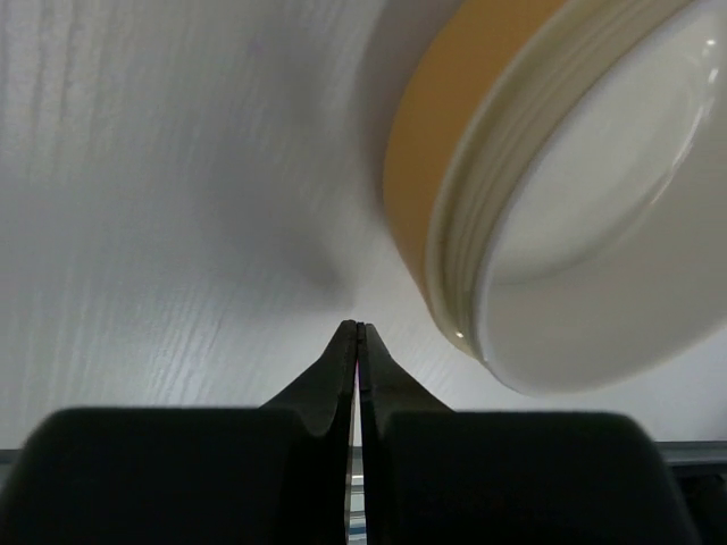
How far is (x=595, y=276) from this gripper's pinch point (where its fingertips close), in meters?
0.086

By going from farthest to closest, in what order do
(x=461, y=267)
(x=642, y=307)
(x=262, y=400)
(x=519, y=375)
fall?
(x=262, y=400) > (x=642, y=307) > (x=519, y=375) > (x=461, y=267)

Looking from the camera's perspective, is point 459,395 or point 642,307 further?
point 459,395

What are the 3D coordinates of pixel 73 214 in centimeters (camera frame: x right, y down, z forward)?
(-7.3, -1.6, 11.0)

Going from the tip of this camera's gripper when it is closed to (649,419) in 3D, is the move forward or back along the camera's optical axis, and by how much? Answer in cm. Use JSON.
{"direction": "forward", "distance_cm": 17.0}

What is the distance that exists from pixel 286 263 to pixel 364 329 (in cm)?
3.2

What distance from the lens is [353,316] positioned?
6.36 inches

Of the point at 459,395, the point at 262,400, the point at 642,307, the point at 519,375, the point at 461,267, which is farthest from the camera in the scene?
the point at 459,395

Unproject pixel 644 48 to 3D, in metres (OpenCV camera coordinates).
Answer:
(0.043, -0.035, 0.068)

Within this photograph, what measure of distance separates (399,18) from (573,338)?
0.105 meters

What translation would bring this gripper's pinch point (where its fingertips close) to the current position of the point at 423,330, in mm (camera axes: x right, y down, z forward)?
(25, 3, 30)

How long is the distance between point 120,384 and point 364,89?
12.2 cm

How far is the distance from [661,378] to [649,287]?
180 millimetres

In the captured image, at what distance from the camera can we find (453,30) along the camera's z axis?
0.335 feet

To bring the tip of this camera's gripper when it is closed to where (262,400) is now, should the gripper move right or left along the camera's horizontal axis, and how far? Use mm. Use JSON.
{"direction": "left", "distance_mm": 39}

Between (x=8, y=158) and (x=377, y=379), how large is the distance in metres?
0.096

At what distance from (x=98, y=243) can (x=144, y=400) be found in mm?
66

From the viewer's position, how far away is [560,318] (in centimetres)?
14.5

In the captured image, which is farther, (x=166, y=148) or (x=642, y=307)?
(x=642, y=307)

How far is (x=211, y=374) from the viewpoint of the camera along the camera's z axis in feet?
0.517

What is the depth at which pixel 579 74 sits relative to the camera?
7.1cm

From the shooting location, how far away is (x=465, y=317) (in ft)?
0.318

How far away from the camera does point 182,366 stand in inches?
5.95

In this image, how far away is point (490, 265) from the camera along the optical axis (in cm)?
8.4

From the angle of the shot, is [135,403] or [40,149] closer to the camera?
[40,149]

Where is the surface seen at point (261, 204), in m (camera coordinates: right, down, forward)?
(-0.029, -0.020, 0.124)

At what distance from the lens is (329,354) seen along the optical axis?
0.361 feet
